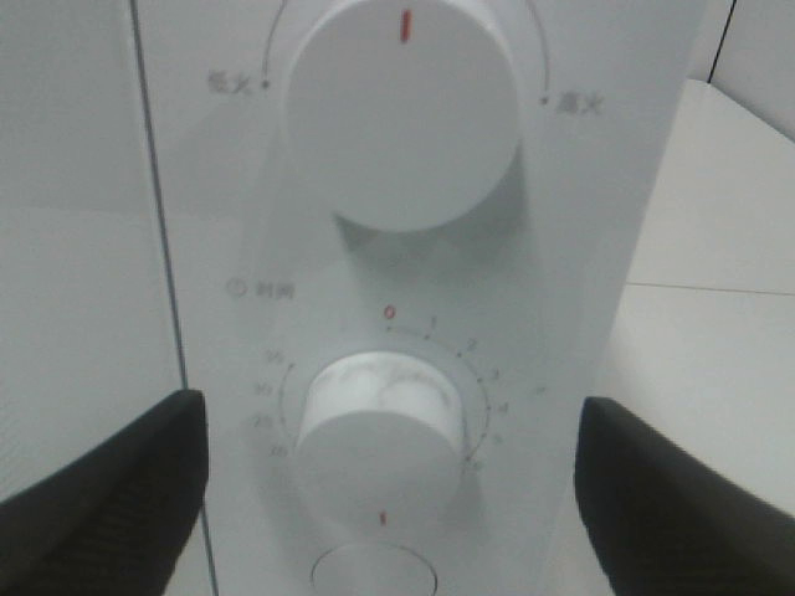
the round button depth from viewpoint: 0.174 m
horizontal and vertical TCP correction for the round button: 0.007 m left; 0.067 m down
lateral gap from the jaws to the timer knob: 0.004 m left
